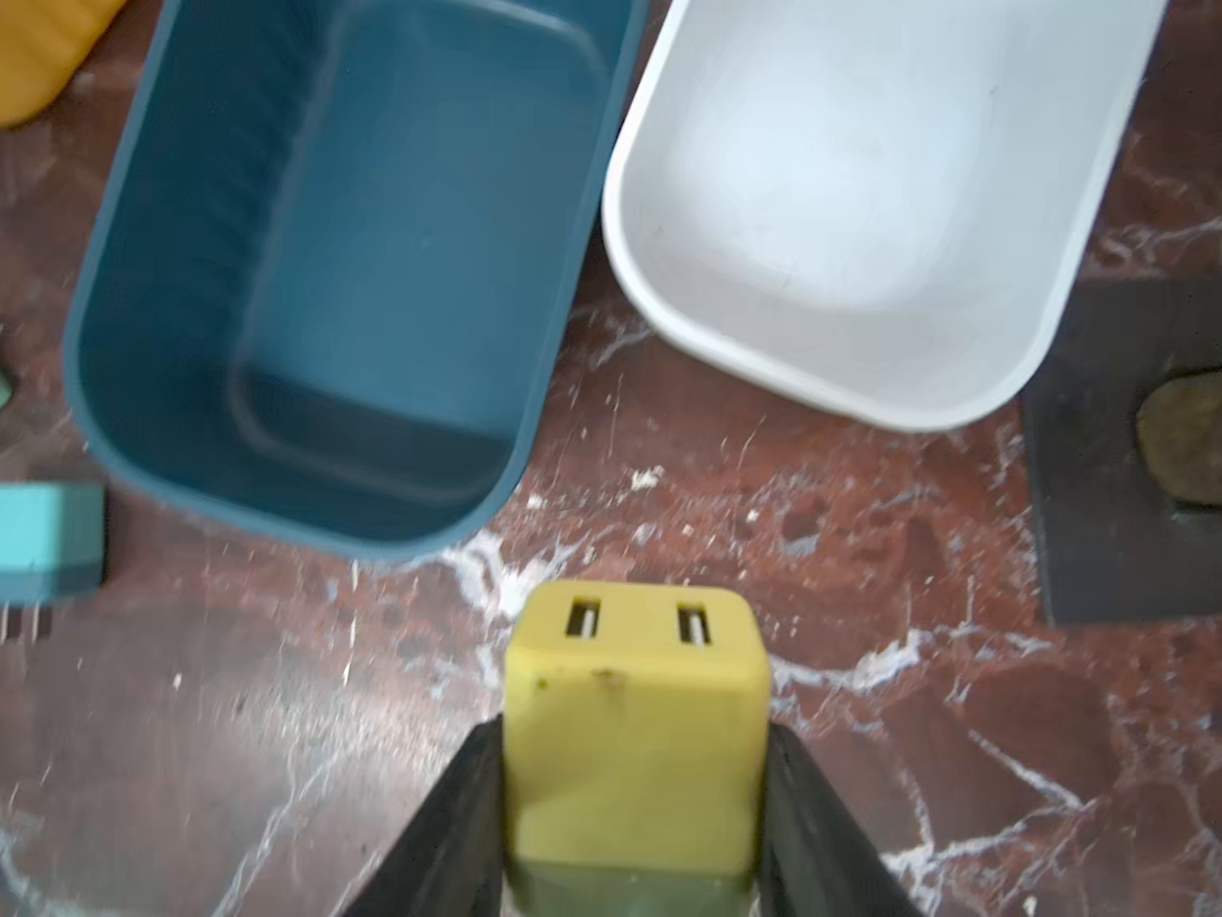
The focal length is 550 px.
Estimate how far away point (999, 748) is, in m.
0.244
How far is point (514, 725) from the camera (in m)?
0.081
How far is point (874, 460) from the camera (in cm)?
25.1
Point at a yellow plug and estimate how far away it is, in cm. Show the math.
Position in the image: (636, 669)
Edges: (504, 719), (766, 736)
Span in pixels = √((766 - 504)² + (736 - 719)²) = 263 px
Actual span ≈ 3.9 cm
Distance from the camera = focal length · actual span / span in pixels = 550 · 3.9 / 263 = 8.2 cm
